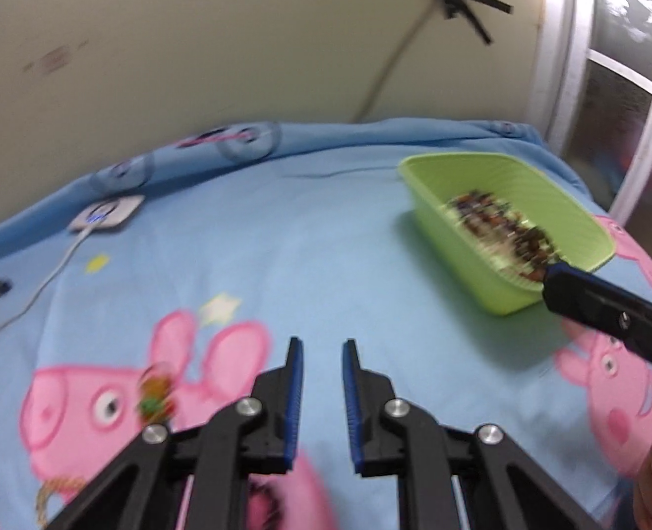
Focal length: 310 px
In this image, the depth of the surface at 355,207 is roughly 29 cm.
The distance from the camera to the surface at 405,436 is 7 cm.
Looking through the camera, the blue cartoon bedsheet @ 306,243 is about 25 cm away.
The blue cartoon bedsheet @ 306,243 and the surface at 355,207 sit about 7 cm from each other.
